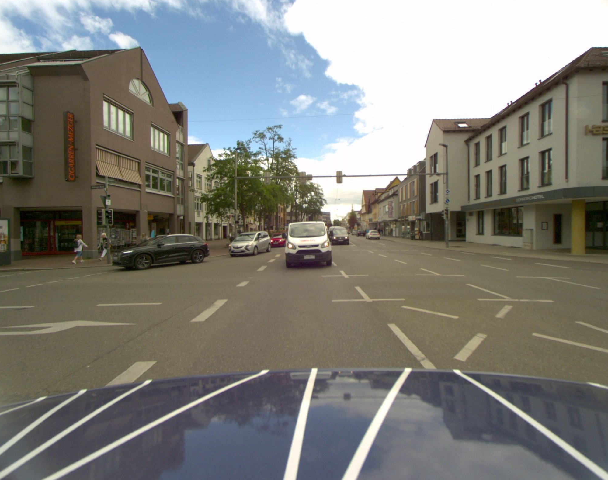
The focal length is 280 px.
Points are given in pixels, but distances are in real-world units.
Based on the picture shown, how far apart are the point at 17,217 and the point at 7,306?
15.2m

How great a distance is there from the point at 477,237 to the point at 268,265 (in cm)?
2258

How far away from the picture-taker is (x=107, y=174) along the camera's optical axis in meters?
18.5

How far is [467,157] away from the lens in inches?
1075

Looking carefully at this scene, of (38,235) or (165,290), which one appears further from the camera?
(38,235)

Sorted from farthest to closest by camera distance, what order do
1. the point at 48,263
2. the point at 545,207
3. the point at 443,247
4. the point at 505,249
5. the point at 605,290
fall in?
the point at 443,247 > the point at 505,249 > the point at 545,207 > the point at 48,263 > the point at 605,290

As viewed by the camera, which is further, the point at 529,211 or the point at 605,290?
the point at 529,211

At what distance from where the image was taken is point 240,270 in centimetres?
1249

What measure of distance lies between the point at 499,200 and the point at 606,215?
6.83 metres

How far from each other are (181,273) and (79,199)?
10.8m

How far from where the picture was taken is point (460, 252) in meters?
19.6

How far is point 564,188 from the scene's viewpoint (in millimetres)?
15942

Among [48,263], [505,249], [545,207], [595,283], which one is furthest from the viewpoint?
[505,249]

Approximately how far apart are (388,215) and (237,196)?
38.1 m

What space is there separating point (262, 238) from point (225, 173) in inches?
381

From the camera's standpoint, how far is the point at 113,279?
443 inches

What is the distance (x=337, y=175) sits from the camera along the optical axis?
898 inches

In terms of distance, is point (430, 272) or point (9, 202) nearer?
point (430, 272)

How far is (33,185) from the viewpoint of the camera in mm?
17811

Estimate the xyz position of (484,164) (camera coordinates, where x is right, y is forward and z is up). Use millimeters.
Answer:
(16752, 24679, 7043)

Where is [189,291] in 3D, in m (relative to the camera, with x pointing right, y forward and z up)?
(-3.33, 8.37, -1.51)

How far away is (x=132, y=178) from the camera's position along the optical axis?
2083 cm

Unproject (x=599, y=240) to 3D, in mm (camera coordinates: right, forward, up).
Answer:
(20303, 18139, -56)
